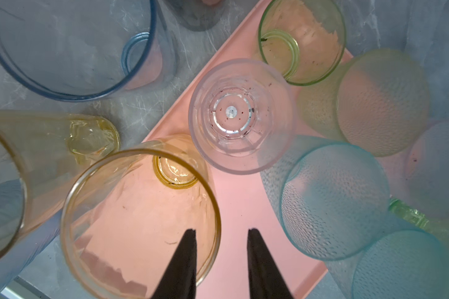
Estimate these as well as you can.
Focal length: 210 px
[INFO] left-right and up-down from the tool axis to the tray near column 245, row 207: 0.023 m to the right and 0.116 m down.
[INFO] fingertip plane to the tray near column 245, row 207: 0.126 m.
